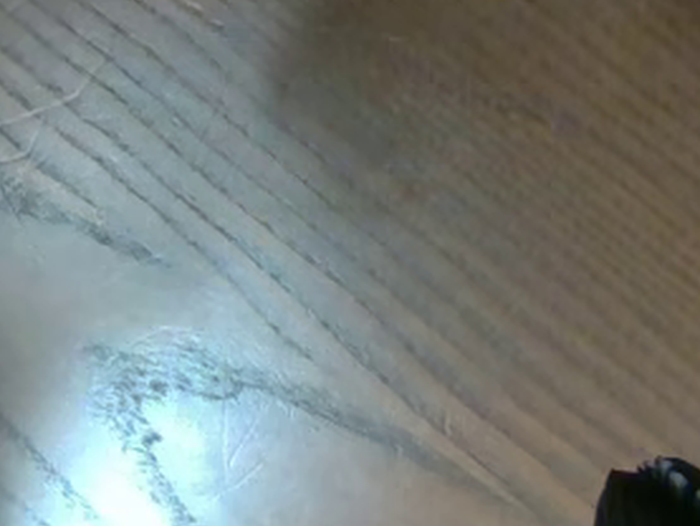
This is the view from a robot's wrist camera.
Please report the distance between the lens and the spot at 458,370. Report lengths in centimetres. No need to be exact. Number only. 21
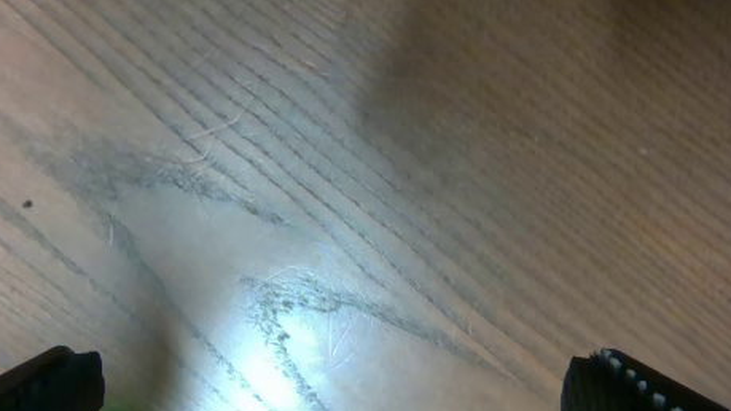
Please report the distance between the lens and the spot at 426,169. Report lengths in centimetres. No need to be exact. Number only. 19
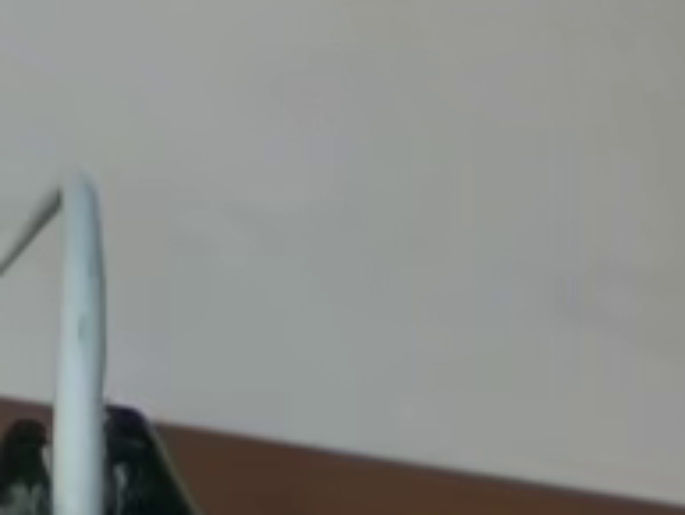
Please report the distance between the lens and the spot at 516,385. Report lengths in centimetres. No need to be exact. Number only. 73
